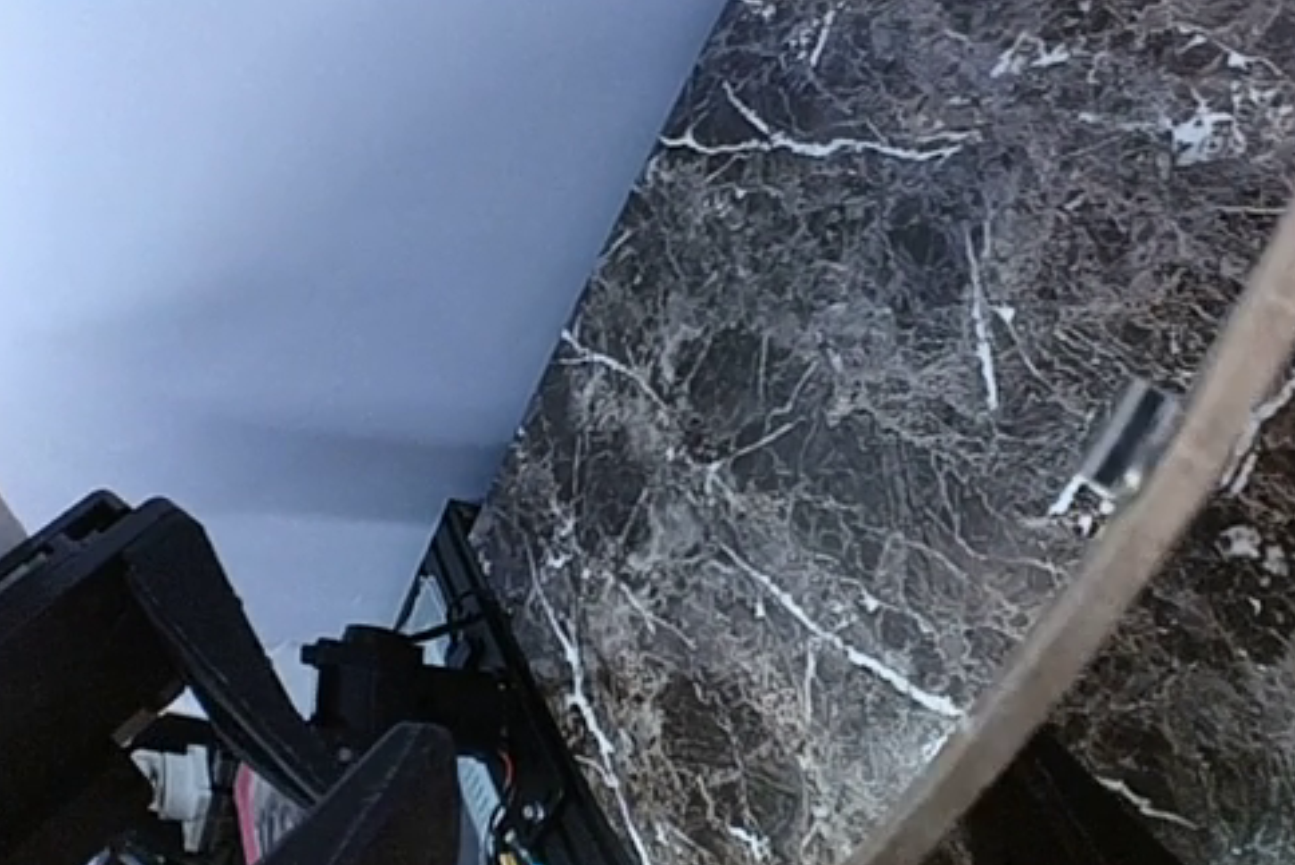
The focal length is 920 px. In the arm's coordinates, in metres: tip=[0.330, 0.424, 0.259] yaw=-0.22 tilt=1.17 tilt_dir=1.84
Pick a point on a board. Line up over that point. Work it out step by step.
Board: at (1285, 290)
Spot straight below the gripper: (1285, 712)
Gap right in the image ≈ 0.031 m
Gap up in the image ≈ 0.140 m
Image right, in the arm's axes = (cos(yaw), sin(yaw)) = (cos(-0.22), sin(-0.22)) = (0.976, -0.218)
Image up, in the arm's axes = (-sin(yaw), cos(yaw)) = (0.218, 0.976)
Move = gap right · image right + gap up · image up = 0.031 · (0.976, -0.218) + 0.140 · (0.218, 0.976) = (0.061, 0.130) m
Target = tip + move = (0.330, 0.424) + (0.061, 0.130) = (0.391, 0.554) m
Distance to move = √(0.061² + 0.130²) = 0.144 m
Already lined up (within 0.02 m)? 0.144 ≥ 0.02, so no
